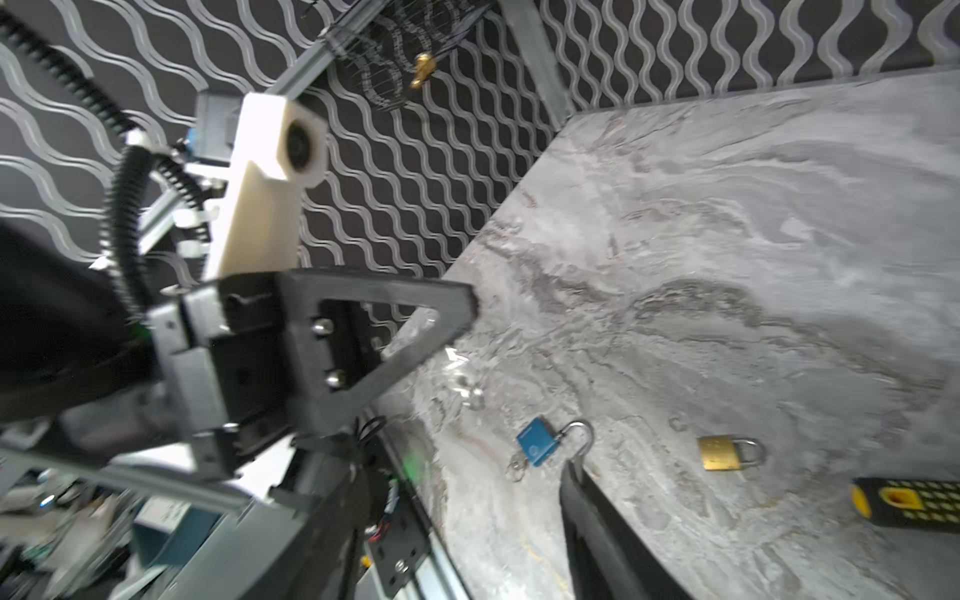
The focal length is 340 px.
In which direction, leftward or rightward from the camera, would a sideways sweep of the brass padlock at (718, 446) bring it into contact with the blue padlock at (538, 440)?
leftward

To bring the blue padlock at (538, 440) horizontally closer to the brass padlock at (718, 446), is moving it leftward in the image the wrong way?
yes

